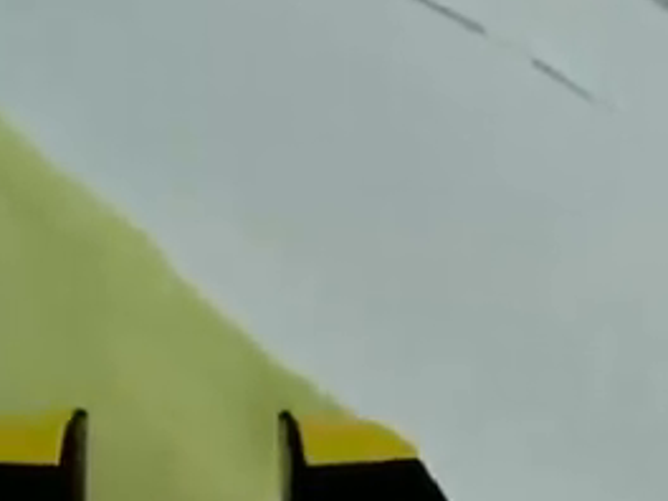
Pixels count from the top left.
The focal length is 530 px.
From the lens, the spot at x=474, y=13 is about 46 centimetres away.
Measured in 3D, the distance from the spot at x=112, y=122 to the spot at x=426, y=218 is 16 centimetres.
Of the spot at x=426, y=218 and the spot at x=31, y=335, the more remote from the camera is the spot at x=426, y=218.
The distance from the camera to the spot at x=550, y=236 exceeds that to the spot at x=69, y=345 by 12 centimetres.
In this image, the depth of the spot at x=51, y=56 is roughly 26 centimetres.
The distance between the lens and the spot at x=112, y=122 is 24 centimetres.
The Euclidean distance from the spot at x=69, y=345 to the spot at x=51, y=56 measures 19 centimetres.
